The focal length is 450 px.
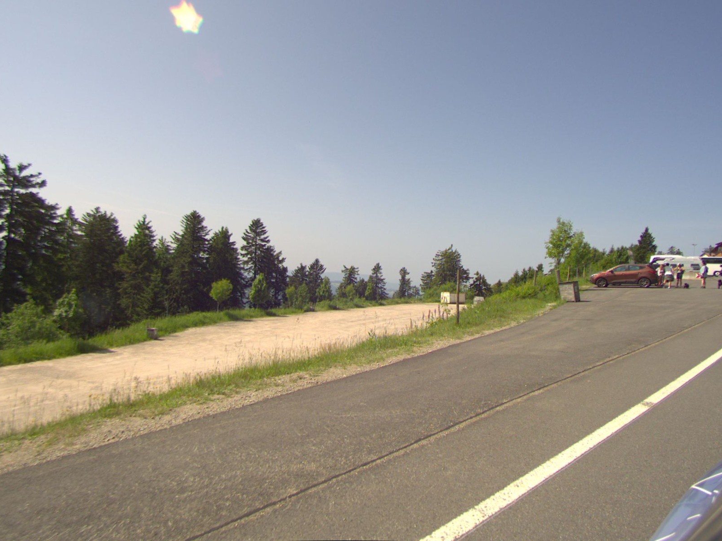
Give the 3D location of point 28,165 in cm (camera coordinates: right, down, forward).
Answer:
(-3777, -1145, 4947)

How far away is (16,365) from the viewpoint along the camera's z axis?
89.1 ft

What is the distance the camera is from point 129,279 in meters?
65.6

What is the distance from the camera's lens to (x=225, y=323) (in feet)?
169

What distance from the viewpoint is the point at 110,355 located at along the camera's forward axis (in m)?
31.7

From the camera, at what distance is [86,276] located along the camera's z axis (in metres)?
70.7

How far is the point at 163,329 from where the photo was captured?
43145 millimetres

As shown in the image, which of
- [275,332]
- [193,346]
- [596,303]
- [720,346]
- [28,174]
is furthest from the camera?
[28,174]

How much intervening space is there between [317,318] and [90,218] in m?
48.3

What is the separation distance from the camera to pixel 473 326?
12837 mm

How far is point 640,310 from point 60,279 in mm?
76457

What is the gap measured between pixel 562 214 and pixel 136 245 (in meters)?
60.3

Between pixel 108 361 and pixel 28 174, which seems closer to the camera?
pixel 108 361

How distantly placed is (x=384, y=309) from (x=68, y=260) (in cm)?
5198

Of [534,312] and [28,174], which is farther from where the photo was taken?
[28,174]

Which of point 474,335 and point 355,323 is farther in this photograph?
point 355,323

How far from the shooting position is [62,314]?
1265 inches

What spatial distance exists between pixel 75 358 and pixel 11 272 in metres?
25.1

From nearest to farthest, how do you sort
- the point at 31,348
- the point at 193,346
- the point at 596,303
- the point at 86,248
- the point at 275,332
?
the point at 596,303 < the point at 31,348 < the point at 193,346 < the point at 275,332 < the point at 86,248

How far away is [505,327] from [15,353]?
1204 inches

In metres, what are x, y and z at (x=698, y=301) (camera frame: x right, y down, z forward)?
(13.90, 1.22, 18.96)

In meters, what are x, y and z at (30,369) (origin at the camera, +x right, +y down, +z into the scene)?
(-20.03, 5.73, 26.50)

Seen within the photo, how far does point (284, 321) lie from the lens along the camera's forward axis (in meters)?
55.6
